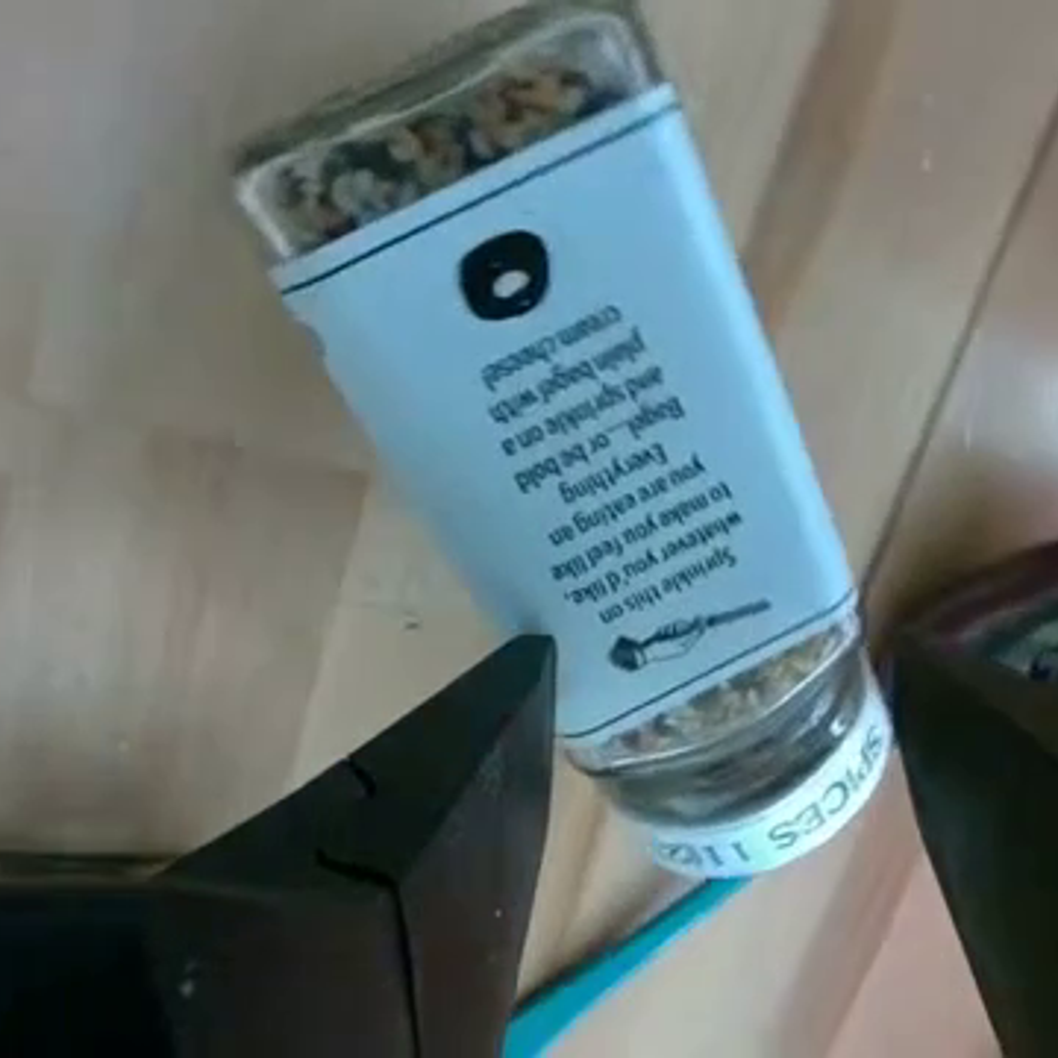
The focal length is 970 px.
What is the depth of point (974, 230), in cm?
15.8
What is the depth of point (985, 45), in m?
0.15
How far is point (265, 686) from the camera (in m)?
0.15
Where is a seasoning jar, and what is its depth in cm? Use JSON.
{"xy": [477, 204], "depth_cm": 9.0}
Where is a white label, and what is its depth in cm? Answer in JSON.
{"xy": [530, 312], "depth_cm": 9.5}
